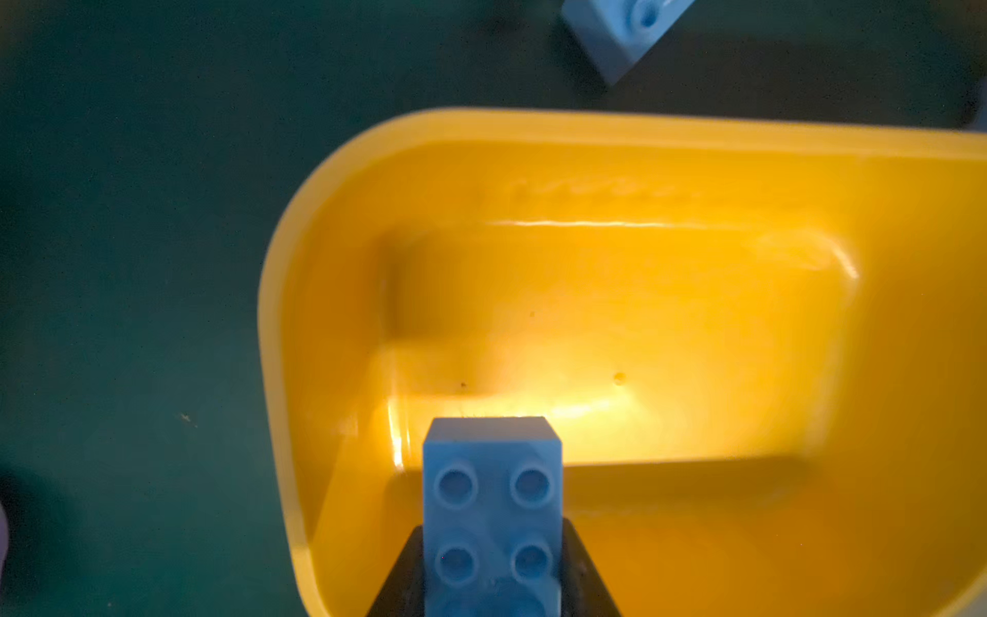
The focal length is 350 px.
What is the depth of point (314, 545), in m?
0.100
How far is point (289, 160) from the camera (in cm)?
13.2
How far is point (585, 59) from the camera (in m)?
0.130
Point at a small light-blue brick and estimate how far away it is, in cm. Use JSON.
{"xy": [618, 29], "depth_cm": 11.4}
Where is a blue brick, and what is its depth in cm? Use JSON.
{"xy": [491, 474], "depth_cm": 7.7}
